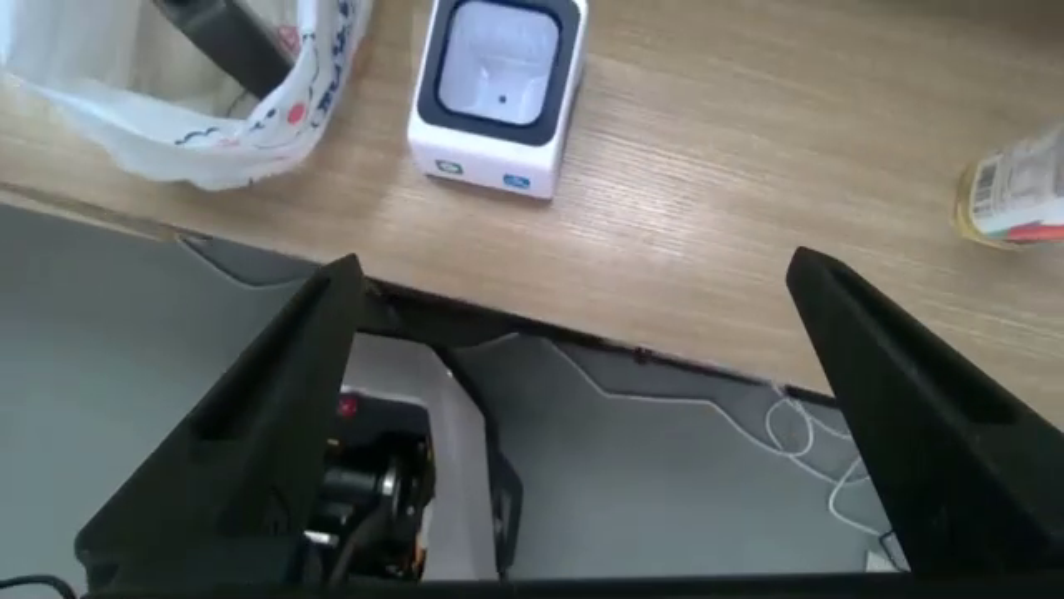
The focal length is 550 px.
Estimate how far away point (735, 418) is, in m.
1.103
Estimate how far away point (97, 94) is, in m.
0.286
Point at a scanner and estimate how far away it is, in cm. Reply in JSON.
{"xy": [496, 92], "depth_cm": 32.3}
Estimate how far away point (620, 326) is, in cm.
36.6
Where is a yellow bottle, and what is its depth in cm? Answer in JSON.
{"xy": [1014, 190], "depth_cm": 31.9}
